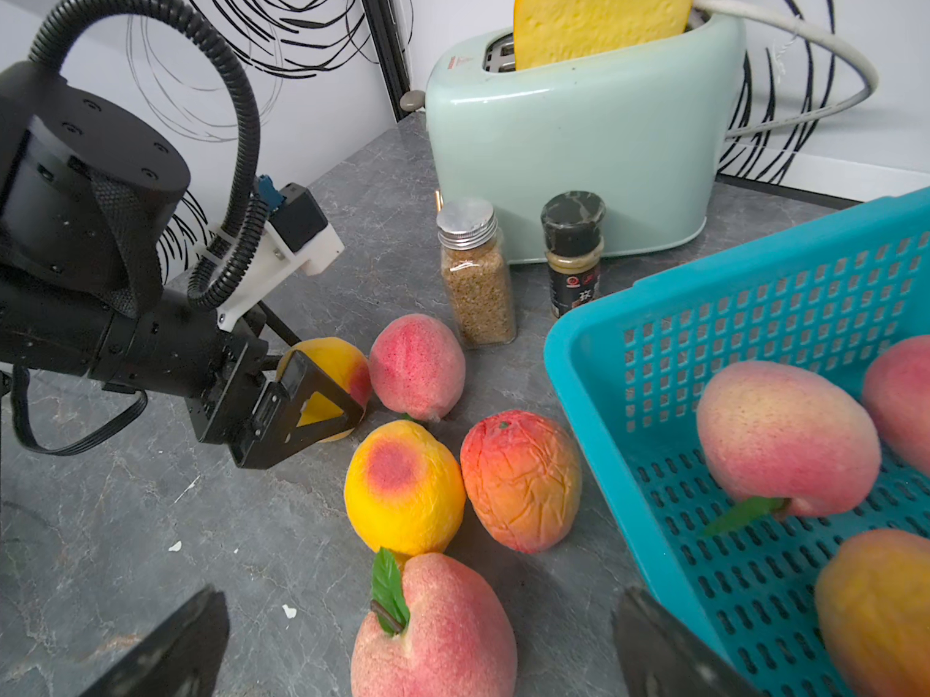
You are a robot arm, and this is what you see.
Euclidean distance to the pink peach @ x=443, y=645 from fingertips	11 centimeters.
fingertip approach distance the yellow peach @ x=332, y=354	22 centimeters.
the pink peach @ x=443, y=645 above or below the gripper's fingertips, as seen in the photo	Below.
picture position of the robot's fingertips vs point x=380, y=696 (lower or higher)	Higher.
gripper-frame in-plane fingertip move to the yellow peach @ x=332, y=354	7 centimeters to the left / 7 centimeters down.
